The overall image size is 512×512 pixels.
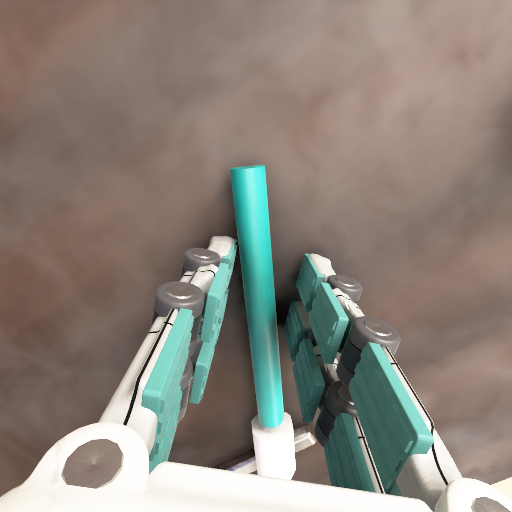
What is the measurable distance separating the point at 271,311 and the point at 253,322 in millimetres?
11

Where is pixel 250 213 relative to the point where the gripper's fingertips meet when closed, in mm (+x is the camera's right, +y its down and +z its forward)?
(-6, -42, -10)

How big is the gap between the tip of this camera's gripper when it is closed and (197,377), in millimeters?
48

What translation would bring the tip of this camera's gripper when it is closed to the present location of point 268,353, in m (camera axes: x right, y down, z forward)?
(0.003, 0.028, 0.016)

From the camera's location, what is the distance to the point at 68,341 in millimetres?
179

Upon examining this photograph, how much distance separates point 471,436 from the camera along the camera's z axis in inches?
8.02

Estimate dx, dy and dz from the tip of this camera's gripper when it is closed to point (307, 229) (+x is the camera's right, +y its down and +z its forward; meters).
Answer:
(0.023, -0.037, 0.008)

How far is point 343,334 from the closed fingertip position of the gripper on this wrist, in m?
0.051

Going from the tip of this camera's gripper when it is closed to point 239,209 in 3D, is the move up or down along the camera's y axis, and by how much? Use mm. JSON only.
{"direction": "up", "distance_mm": 44}

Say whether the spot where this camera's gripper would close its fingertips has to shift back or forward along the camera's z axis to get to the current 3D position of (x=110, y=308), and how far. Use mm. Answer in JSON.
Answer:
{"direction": "forward", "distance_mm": 25}

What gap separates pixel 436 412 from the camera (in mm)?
197

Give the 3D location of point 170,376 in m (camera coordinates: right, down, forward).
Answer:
(-0.018, 0.026, 0.066)

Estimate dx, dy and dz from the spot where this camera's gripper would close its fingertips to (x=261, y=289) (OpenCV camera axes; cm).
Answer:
(-0.1, -0.7, 0.3)

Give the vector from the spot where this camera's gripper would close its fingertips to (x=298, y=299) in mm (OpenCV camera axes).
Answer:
(20, 0, 22)

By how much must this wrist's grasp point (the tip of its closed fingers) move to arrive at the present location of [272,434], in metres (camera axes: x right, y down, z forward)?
(0.007, 0.082, 0.036)

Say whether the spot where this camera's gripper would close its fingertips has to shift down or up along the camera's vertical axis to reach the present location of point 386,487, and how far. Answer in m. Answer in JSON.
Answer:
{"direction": "down", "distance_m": 0.027}

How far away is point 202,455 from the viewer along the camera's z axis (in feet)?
0.693

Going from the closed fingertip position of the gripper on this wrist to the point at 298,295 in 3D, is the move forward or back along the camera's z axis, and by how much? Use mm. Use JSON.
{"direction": "forward", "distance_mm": 21}

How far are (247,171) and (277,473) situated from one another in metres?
0.177
